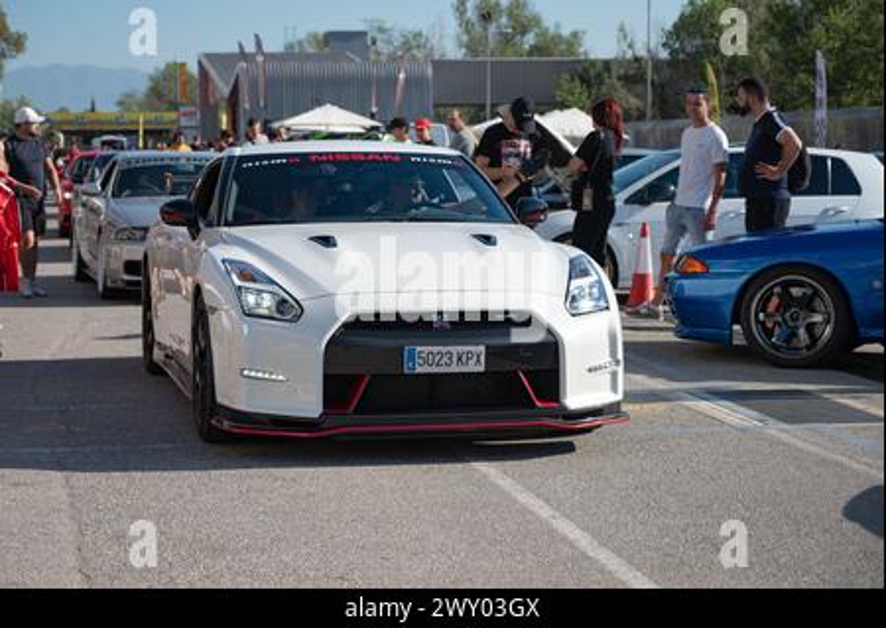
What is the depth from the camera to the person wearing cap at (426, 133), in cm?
2192.2
